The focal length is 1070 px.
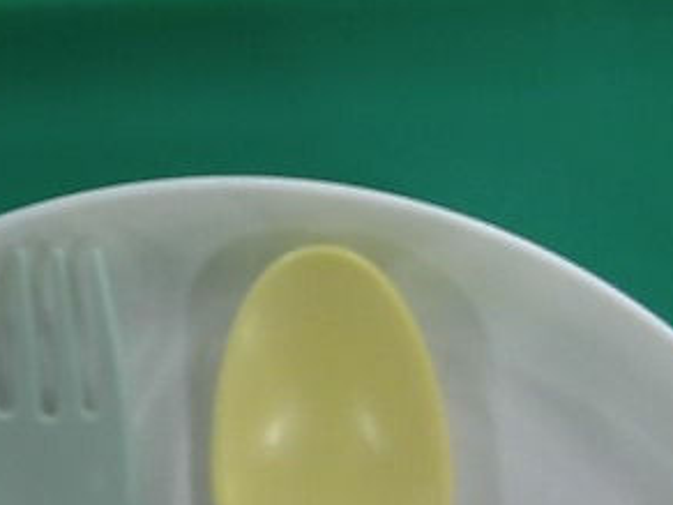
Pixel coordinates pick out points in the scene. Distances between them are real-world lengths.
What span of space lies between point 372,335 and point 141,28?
6.0 centimetres

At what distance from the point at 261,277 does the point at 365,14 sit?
4.6 cm

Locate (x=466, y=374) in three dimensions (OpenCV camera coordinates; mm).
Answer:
(19, 18, 163)

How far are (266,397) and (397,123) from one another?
0.158 feet

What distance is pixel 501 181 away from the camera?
6.73 inches

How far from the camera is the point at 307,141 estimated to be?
16.8 cm

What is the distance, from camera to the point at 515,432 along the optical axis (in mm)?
163

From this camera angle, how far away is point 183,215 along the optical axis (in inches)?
6.09

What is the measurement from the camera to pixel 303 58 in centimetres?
16.9

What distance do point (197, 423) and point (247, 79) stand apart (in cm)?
5.4

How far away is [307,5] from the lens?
168 millimetres

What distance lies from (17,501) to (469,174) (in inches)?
3.33

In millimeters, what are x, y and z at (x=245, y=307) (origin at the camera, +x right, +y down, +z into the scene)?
(-13, 8, 155)

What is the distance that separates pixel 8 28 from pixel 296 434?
7.7cm

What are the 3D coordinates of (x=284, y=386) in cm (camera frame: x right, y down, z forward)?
(-0.8, 1.9, 15.6)

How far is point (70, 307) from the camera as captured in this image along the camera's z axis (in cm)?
15.5

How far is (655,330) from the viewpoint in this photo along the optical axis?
161 mm

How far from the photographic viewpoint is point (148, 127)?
0.545 ft
